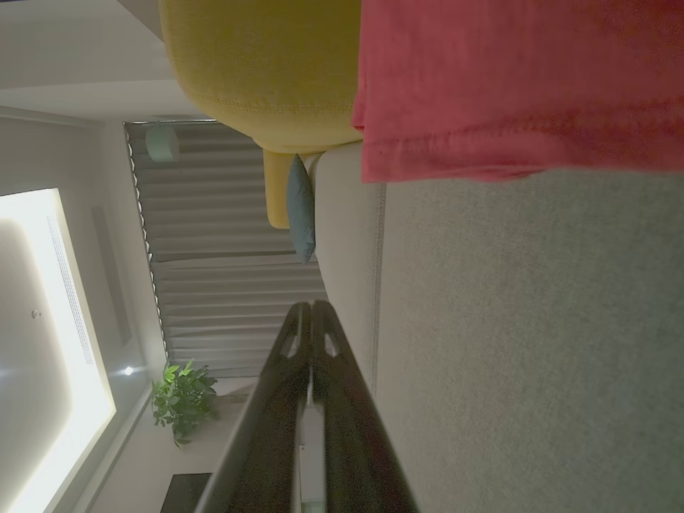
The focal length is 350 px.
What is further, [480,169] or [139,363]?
[139,363]

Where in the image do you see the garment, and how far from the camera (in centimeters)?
(563, 86), 9.3 centimeters

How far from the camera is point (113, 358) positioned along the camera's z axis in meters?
3.39

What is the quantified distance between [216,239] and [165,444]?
2.17 m

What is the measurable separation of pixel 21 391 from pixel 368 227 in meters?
2.85

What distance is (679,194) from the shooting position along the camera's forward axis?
0.375ft

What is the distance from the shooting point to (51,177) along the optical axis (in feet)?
8.72

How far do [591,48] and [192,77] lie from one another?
53.8 cm

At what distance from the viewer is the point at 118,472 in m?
2.81

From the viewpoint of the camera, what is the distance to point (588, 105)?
0.09 meters

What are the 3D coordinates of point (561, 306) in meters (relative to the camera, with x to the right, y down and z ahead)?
(0.094, 0.021, 0.157)

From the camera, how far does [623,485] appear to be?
0.423 ft

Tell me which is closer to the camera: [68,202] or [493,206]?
[493,206]

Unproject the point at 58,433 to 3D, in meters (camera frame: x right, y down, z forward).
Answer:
(-2.237, 1.395, 2.431)

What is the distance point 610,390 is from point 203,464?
3637 millimetres

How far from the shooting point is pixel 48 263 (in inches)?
97.75

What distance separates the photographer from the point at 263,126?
0.57 metres

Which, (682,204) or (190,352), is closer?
(682,204)
